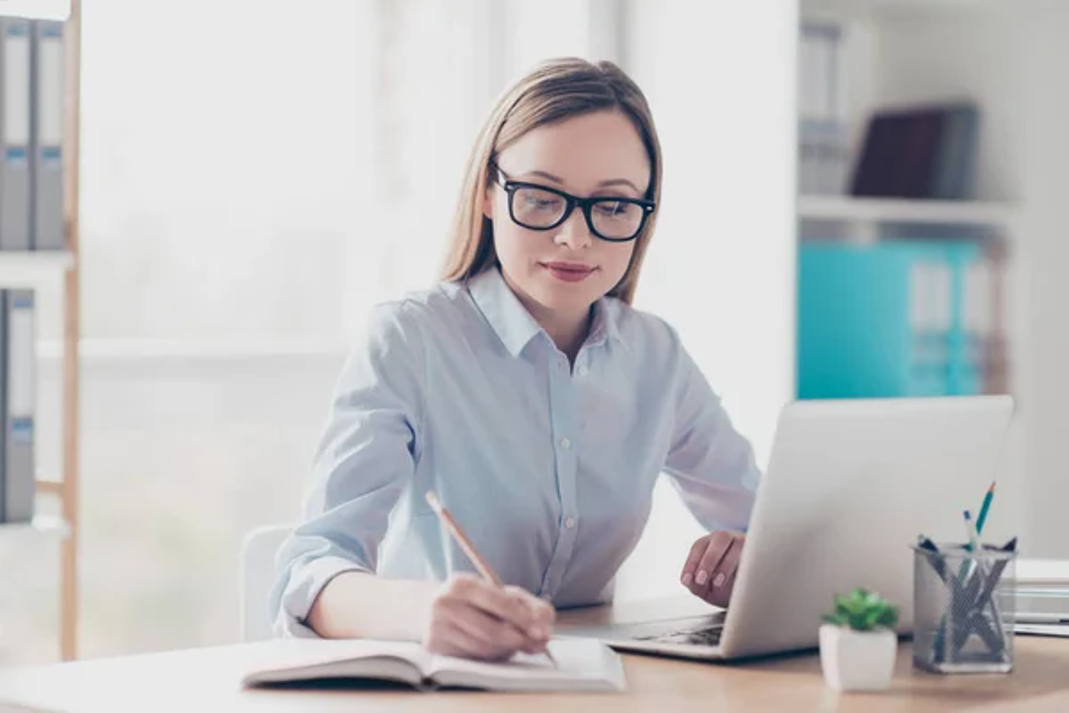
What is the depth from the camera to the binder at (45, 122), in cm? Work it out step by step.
Opposite edges: (47, 21), (46, 250)
True span parallel to the image plane ≈ 29.9 cm
Apparent span = √((47 - 46)² + (250 - 21)²) = 229 px
Focal length ≈ 2090 px
Depth = focal length × true span / apparent span = 2090 × 29.9 / 229 = 272.9 cm
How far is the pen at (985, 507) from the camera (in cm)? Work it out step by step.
Opposite edges: (995, 480), (977, 533)
True span parallel to the image plane ≈ 5.2 cm
Apparent span = √((995 - 977)² + (533 - 480)²) = 56 px
Depth = focal length × true span / apparent span = 2090 × 5.2 / 56 = 194.1 cm
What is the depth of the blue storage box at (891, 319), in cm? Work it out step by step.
Opposite edges: (797, 317), (985, 317)
True span parallel to the image plane ≈ 30.5 cm
Apparent span = 985 - 797 = 188 px
Depth = focal length × true span / apparent span = 2090 × 30.5 / 188 = 339.1 cm
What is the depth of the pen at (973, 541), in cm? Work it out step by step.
Opposite edges: (967, 510), (978, 563)
True span parallel to the image plane ≈ 4.7 cm
Apparent span = √((978 - 967)² + (563 - 510)²) = 54 px
Depth = focal length × true span / apparent span = 2090 × 4.7 / 54 = 181.9 cm
